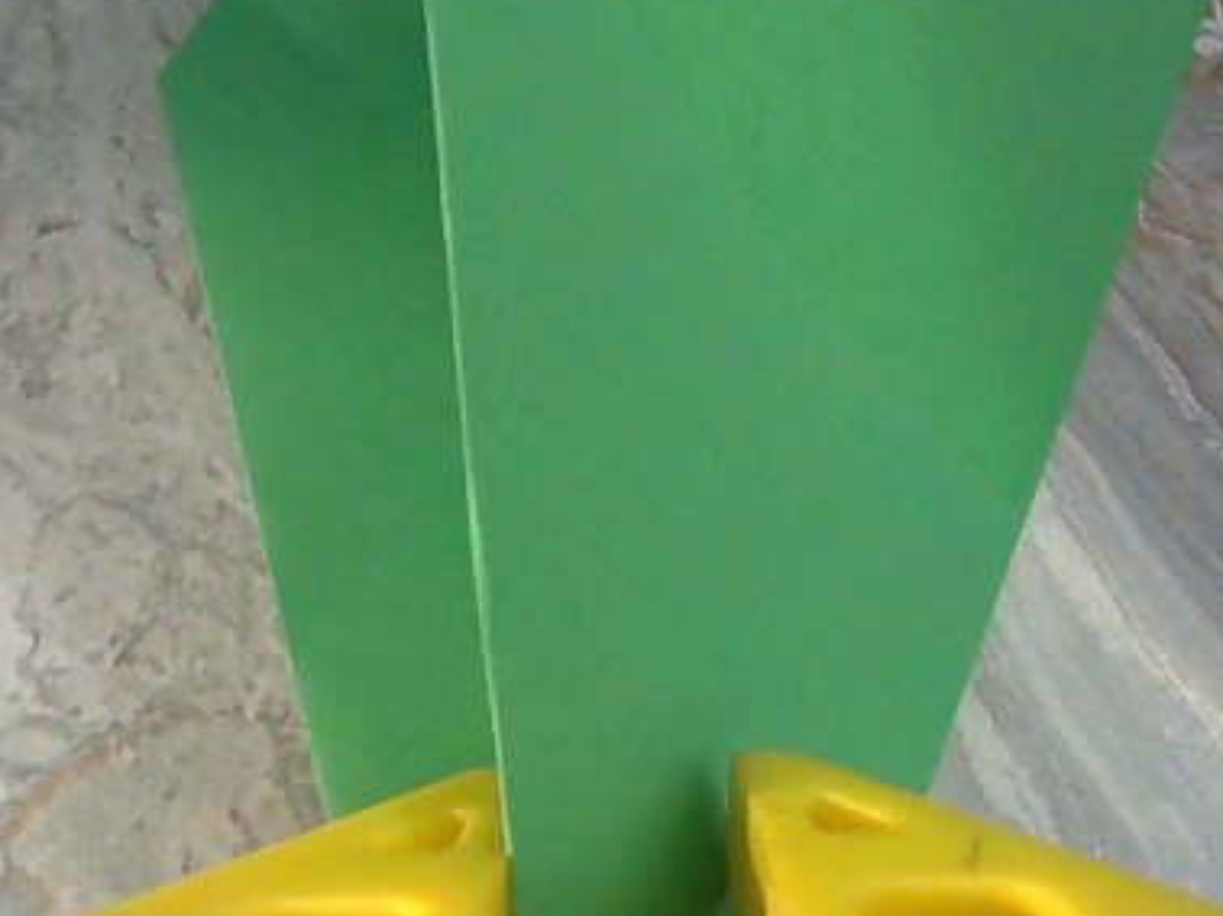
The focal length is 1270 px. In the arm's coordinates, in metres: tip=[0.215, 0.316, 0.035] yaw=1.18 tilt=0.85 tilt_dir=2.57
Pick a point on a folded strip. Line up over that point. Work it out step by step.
Folded strip: at (784, 215)
Going straight down, the gripper lands at: (640, 823)
Error right in the picture ≈ 0.010 m
Error up in the picture ≈ 0.045 m
Picture right, in the arm's axes = (cos(yaw), sin(yaw)) = (cos(1.18), sin(1.18)) = (0.381, 0.925)
Picture up, in the arm's axes = (-sin(yaw), cos(yaw)) = (-0.925, 0.381)
Move = error right × picture right + error up × picture up = 0.010 × (0.381, 0.925) + 0.045 × (-0.925, 0.381) = (-0.038, 0.026) m
New position = tip + move = (0.215, 0.316) + (-0.038, 0.026) = (0.177, 0.342) m
Length of the move = √((-0.038)² + 0.026²) = 0.046 m
Lined up before moving (within 0.02 m)? 0.046 ≥ 0.02, so no
